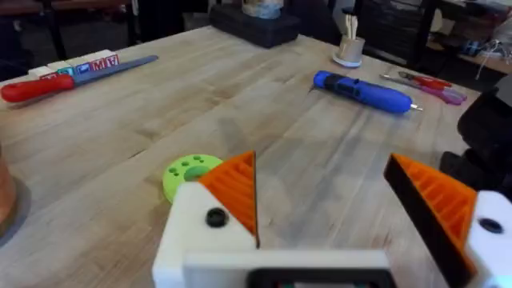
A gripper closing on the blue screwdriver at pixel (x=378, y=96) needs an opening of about 4.4 cm.
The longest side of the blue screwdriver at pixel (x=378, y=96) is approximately 24.4 cm.
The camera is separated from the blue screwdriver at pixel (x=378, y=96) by 59.9 cm.
